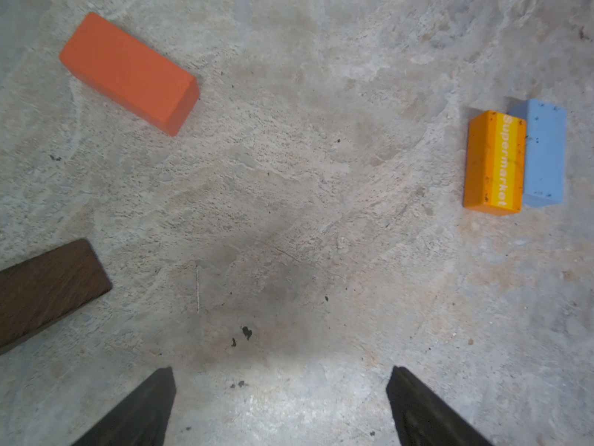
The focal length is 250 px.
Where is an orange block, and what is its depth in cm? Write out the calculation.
Location: (129, 73)
Endpoints: (113, 101), (148, 47)
Span in pixels = sqrt((148 - 113)**2 + (101 - 47)**2) = 64 px
True span ~ 3.2 cm
Distance = focal length * true span / span in pixels = 250 * 3.2 / 64 = 12.5 cm
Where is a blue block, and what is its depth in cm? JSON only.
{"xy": [543, 154], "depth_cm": 15.8}
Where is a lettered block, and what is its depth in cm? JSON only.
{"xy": [495, 162], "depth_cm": 15.4}
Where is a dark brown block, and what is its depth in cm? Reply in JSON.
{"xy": [15, 301], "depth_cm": 11.4}
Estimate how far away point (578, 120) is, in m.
0.18
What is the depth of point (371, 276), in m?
0.15
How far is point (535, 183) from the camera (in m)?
0.16
